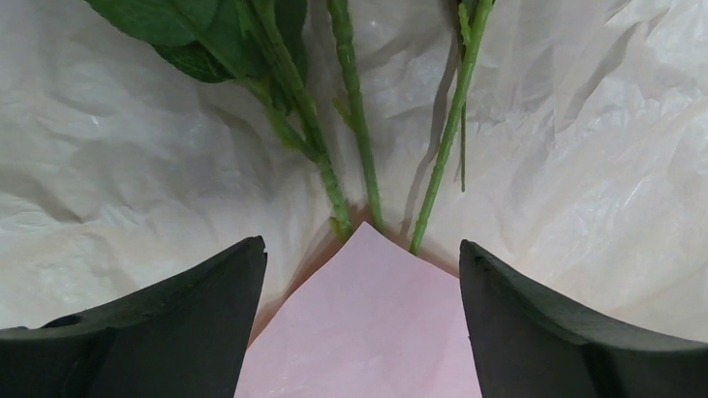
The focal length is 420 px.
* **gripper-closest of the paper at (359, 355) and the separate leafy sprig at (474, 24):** separate leafy sprig
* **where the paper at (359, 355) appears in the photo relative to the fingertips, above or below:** below
